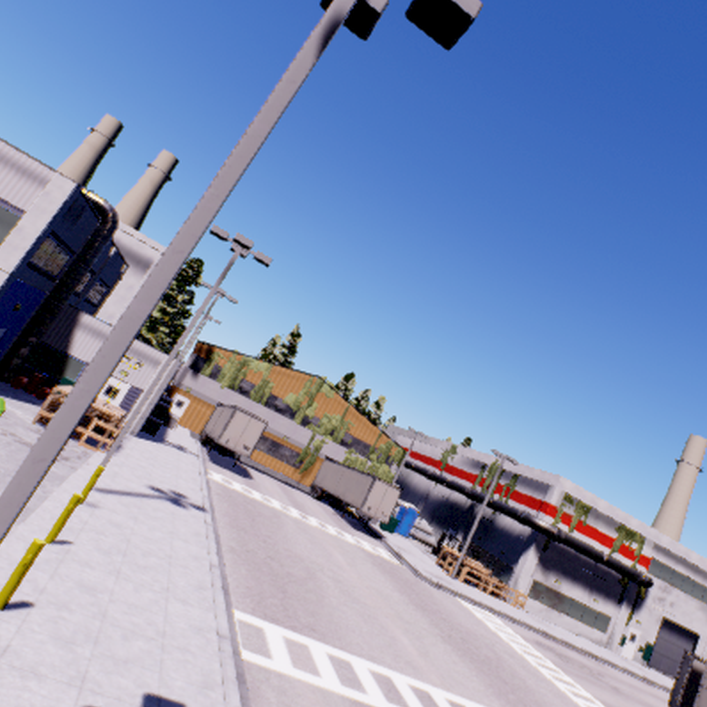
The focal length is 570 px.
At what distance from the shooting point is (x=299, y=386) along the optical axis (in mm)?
59515

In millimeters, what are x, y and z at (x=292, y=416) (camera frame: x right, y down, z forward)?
(-5757, 6295, 59458)

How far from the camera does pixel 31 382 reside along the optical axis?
1323 inches

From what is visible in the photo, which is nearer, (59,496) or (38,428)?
(59,496)

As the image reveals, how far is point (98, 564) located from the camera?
586 inches

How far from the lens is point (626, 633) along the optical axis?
49.1 m

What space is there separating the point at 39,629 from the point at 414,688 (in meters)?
11.1

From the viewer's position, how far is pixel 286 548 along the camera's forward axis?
2773cm

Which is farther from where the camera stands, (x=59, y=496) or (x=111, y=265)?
(x=111, y=265)

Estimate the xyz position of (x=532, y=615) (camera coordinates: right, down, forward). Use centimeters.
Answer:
(1435, 2064, 4482)

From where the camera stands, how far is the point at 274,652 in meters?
15.3

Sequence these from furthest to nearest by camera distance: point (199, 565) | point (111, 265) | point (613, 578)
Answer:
point (613, 578) → point (111, 265) → point (199, 565)

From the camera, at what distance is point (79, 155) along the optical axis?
7453 centimetres

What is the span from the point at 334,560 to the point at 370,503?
15255mm

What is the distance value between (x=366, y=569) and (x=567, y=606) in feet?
83.0

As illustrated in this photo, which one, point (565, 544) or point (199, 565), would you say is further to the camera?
point (565, 544)

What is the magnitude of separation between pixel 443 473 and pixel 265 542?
43394 millimetres

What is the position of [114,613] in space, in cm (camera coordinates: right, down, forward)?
(-476, 529, 1276)

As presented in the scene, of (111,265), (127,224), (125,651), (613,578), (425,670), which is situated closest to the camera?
(125,651)

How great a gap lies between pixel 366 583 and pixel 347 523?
61.0 feet

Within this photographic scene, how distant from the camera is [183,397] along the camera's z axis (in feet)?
186

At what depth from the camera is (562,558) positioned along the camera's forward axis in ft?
156

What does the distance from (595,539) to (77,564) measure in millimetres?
45357
